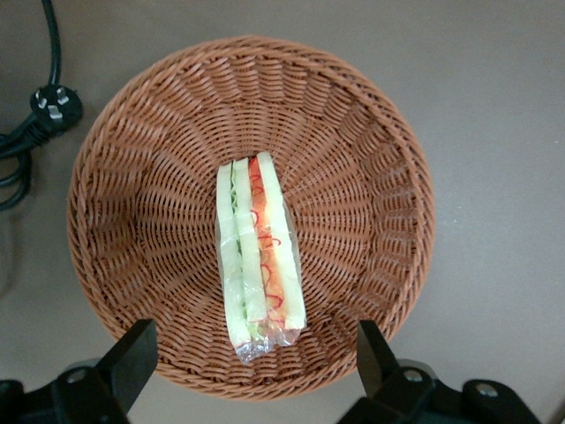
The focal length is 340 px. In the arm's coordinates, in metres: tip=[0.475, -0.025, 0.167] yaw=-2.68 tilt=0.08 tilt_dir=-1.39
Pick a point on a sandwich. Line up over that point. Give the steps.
Sandwich: pixel (258, 256)
Where the gripper would land: (263, 292)
Error right in the image ≈ -0.004 m
Error up in the image ≈ 0.019 m
Image right, in the arm's axes = (cos(yaw), sin(yaw)) = (cos(-2.68), sin(-2.68)) = (-0.895, -0.445)
Image up, in the arm's axes = (-sin(yaw), cos(yaw)) = (0.445, -0.895)
Move = error right * image right + error up * image up = -0.004 * (-0.895, -0.445) + 0.019 * (0.445, -0.895) = (0.012, -0.015) m
New position = tip + move = (0.475, -0.025) + (0.012, -0.015) = (0.487, -0.040) m
Length of the move = sqrt(0.012^2 + (-0.015)^2) = 0.019 m
Lined up before moving (within 0.02 m)? 0.019 < 0.02, so yes
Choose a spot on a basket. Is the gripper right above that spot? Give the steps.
Basket: pixel (132, 159)
Where the gripper would land: (263, 292)
Error right in the image ≈ -0.112 m
Error up in the image ≈ 0.091 m
Image right, in the arm's axes = (cos(yaw), sin(yaw)) = (cos(-2.68), sin(-2.68)) = (-0.895, -0.445)
Image up, in the arm's axes = (-sin(yaw), cos(yaw)) = (0.445, -0.895)
Move = error right * image right + error up * image up = -0.112 * (-0.895, -0.445) + 0.091 * (0.445, -0.895) = (0.141, -0.032) m
New position = tip + move = (0.475, -0.025) + (0.141, -0.032) = (0.616, -0.057) m
Length of the move = sqrt(0.141^2 + (-0.032)^2) = 0.145 m
Lined up (within 0.02 m)? 0.145 >= 0.02, so no
